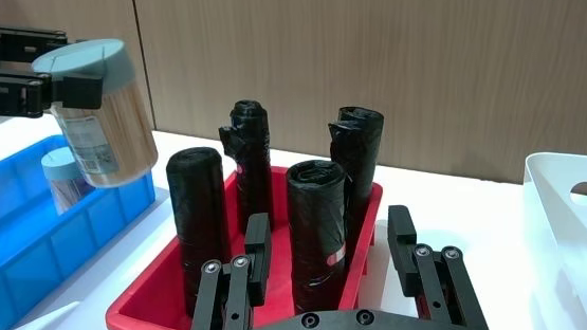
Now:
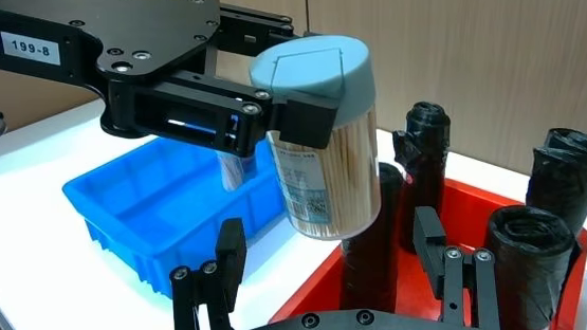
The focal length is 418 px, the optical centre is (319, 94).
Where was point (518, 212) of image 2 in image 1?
[308, 165]
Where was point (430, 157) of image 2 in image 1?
[254, 145]
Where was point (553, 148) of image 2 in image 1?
[342, 121]
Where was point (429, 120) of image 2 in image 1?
[249, 113]
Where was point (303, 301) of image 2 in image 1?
[143, 286]
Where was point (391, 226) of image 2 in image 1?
[217, 200]
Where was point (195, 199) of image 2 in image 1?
[25, 233]
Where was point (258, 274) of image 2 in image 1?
[102, 287]
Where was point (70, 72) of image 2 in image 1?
out of view
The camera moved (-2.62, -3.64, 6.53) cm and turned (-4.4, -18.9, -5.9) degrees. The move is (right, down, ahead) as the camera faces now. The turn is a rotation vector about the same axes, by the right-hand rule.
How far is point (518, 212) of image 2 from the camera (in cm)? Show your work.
Match in image 1: (308, 165)
Lens distortion: small
With the camera's turn undone = (308, 165) rotated by (4.4, 18.9, 5.9) degrees = (443, 140)
Disparity in x = 443 - 518 = -75 px
Pixels from centre = 443 - 319 = 124 px
Depth = (focal length * move right - pixels from centre * move ahead) / disparity = (418 * (-2.62) - 124 * 6.53) / (-75) = (-1095.16 - 809.72) / (-75) = -1904.88 / (-75) = 25.4 cm
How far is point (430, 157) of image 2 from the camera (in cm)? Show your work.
Match in image 1: (254, 145)
Lens distortion: small
With the camera's turn undone = (254, 145) rotated by (4.4, 18.9, 5.9) degrees = (390, 113)
Disparity in y = 113 - 157 = -44 px
Pixels from centre = 113 - 94 = 19 px
Depth = (focal length * move down - pixels from centre * move ahead) / disparity = (418 * (-3.64) - 19 * 6.53) / (-44) = (-1521.52 - 124.07) / (-44) = -1645.59 / (-44) = 37.4 cm
